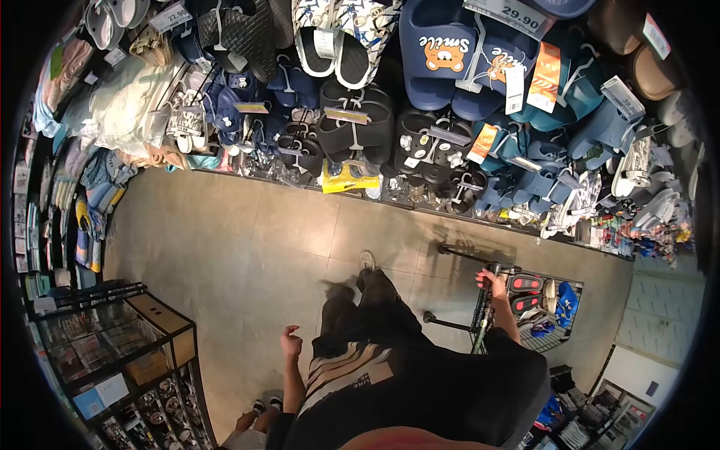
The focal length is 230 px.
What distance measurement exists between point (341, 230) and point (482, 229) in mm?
1014

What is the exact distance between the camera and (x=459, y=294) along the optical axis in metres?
1.524

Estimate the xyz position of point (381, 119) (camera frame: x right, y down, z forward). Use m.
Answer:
(0.052, -0.264, 0.571)

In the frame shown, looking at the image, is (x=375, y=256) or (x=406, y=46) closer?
(x=406, y=46)

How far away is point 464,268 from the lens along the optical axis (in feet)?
4.977

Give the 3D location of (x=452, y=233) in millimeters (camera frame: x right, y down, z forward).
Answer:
(644, 110, 1564)

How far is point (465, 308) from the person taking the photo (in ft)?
4.891

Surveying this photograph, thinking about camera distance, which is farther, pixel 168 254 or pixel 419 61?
pixel 168 254

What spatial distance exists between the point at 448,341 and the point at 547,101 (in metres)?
1.759

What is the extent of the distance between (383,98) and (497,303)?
0.683m

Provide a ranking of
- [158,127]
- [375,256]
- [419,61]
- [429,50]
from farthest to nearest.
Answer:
[375,256]
[158,127]
[419,61]
[429,50]

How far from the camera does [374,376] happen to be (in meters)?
0.268

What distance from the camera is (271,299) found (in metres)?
1.522

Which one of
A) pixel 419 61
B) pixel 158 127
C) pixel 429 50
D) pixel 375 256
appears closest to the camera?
pixel 429 50

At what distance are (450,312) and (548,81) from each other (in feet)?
5.227

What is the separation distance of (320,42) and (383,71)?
1.013ft

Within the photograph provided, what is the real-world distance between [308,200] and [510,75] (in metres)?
1.464

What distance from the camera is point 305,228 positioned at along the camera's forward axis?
1585mm

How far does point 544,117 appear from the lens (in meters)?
0.384

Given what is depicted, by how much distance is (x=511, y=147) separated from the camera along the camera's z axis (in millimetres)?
614

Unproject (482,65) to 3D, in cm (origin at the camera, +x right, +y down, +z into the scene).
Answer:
(17.4, -22.1, 24.3)

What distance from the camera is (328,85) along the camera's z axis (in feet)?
1.859
